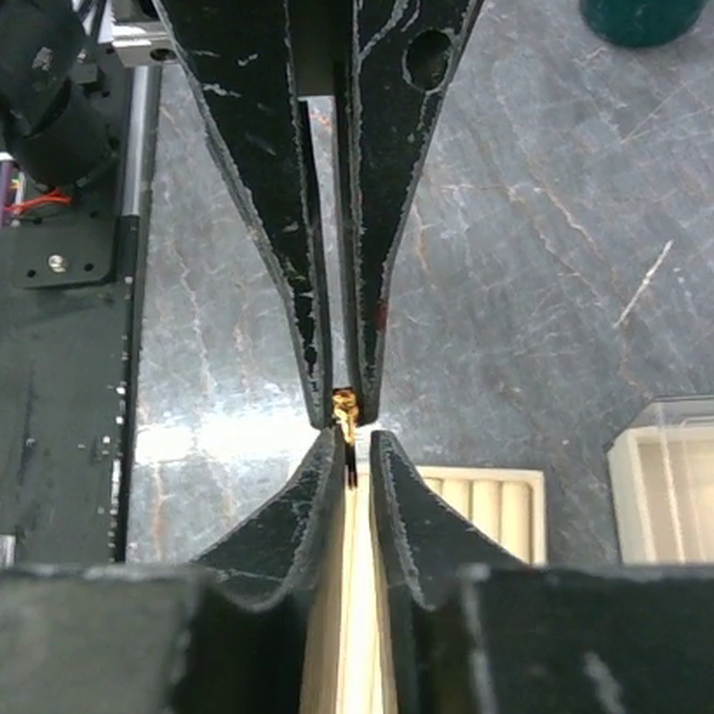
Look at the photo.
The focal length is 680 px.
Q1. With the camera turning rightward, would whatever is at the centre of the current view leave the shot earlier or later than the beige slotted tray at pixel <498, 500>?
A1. earlier

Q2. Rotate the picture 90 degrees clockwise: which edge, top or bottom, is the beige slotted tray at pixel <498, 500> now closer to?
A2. bottom

